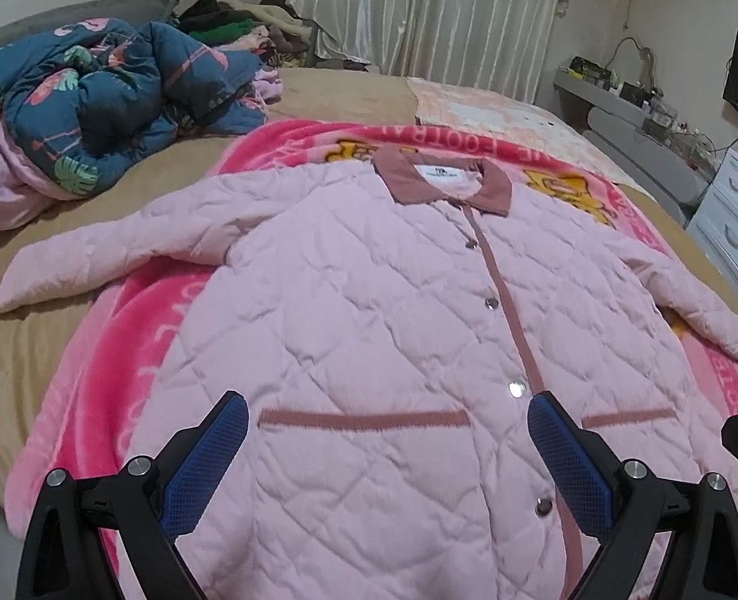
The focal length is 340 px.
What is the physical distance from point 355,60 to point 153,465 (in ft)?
8.968

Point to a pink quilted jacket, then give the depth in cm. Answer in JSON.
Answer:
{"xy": [364, 327], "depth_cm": 28.2}

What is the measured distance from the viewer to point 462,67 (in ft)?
7.280

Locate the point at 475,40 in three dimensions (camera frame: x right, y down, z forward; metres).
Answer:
(0.810, -2.064, 2.029)

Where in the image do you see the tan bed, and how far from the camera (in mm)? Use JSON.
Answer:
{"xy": [330, 94], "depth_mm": 1042}

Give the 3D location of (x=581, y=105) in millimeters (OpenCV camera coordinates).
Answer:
(1704, -1596, 2039)

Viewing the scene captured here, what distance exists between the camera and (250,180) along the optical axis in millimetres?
430

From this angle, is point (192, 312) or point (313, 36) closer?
point (192, 312)

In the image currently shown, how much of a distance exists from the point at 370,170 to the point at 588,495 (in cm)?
50.6

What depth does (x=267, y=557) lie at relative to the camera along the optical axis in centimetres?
15.3

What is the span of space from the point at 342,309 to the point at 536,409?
21.2 cm

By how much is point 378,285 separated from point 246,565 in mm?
260

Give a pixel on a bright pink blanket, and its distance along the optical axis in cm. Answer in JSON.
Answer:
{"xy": [125, 338], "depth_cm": 26.3}

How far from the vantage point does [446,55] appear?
2152 millimetres

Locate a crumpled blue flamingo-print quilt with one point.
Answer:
[109,99]

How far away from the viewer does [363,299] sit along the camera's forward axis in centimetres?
30.7

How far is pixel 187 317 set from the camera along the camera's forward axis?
10.60 inches

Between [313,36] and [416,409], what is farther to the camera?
[313,36]

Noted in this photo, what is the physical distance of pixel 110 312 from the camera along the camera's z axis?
0.964 ft

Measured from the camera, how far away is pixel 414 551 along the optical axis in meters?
0.158

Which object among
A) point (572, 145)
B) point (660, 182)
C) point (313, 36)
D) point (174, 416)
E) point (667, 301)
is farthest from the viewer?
point (313, 36)
